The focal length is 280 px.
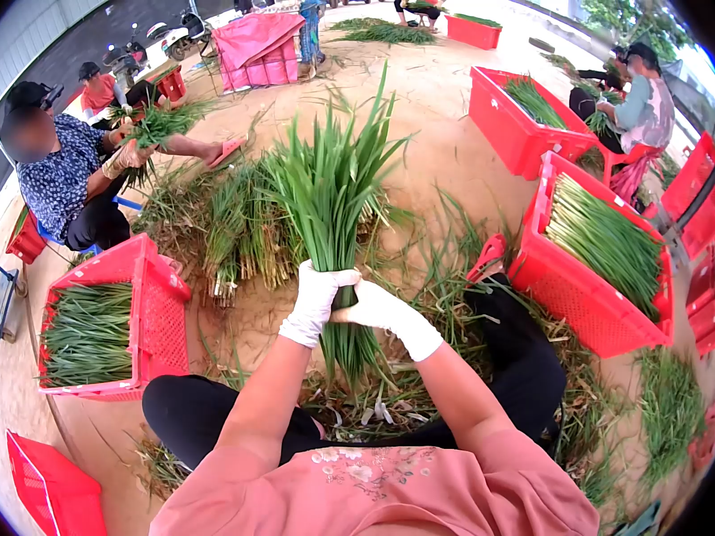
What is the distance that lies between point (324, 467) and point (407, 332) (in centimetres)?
21.8

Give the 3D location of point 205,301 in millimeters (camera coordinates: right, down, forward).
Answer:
(-506, 114, 813)

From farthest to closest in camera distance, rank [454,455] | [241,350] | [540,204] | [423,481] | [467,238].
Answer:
[467,238] → [241,350] → [540,204] → [454,455] → [423,481]

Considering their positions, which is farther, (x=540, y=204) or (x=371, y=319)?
(x=540, y=204)

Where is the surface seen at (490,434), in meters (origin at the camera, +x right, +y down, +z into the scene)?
(0.168, 0.205, 0.266)

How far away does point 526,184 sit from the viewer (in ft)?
3.32

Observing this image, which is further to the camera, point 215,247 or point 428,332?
point 215,247

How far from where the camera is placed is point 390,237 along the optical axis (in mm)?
896

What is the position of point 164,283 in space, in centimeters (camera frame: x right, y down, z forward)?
(-58.0, 4.8, 68.0)

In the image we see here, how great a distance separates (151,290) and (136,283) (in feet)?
0.40

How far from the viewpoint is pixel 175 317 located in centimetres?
71.8

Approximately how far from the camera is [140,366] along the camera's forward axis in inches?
16.73

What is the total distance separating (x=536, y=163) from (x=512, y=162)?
11.7 cm

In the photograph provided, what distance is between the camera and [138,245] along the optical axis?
1.905ft

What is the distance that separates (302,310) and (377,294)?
0.12 m

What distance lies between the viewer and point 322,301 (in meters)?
0.39

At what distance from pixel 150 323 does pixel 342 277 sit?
1.892ft

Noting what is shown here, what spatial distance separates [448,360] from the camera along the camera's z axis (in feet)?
1.16

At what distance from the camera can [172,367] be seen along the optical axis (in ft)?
2.00

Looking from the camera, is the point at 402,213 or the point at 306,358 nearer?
the point at 306,358

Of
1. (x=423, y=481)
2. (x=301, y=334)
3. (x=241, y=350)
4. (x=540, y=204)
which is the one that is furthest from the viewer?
(x=241, y=350)

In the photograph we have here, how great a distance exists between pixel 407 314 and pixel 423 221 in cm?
60.0

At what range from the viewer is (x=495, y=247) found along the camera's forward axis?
779mm
